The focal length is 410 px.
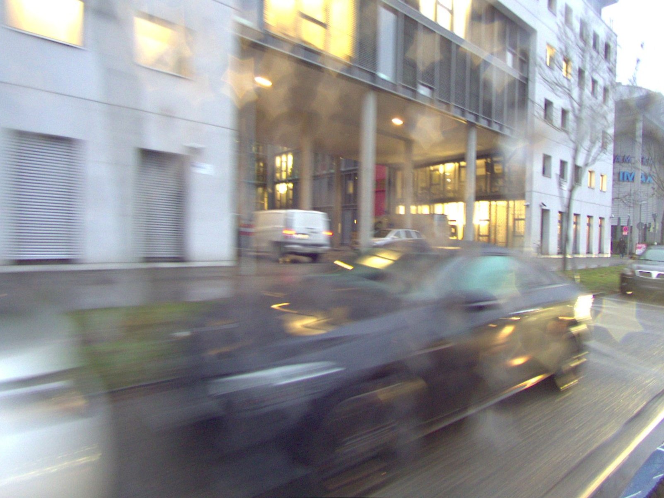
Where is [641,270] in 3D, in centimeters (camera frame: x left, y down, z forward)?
(-814, 56, 1067)

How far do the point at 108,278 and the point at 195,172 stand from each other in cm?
418

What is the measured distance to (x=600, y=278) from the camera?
42.8 feet

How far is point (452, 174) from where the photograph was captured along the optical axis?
127ft

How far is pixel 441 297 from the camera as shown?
514 cm

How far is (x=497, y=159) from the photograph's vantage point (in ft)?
95.3

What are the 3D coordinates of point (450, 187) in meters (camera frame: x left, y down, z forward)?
(-9.45, -4.68, 32.54)

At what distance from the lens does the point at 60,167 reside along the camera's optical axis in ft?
33.1

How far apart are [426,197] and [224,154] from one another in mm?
24078

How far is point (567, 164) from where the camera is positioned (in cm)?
2890

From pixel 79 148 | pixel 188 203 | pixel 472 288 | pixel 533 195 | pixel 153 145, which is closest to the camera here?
pixel 472 288

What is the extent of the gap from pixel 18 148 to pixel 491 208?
27.3 metres

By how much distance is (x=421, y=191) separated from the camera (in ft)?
113

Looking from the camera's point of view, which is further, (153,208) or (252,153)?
(153,208)

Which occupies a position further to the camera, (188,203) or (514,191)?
(514,191)

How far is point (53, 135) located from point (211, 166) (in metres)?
3.85

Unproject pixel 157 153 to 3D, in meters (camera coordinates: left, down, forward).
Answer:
(4.97, -2.61, 11.82)

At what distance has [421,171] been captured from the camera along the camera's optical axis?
1342 inches

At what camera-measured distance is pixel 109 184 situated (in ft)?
34.6

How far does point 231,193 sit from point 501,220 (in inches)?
907

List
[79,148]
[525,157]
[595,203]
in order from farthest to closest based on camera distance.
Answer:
[595,203]
[525,157]
[79,148]

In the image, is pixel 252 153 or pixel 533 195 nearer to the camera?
pixel 252 153

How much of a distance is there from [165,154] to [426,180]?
25.4 m
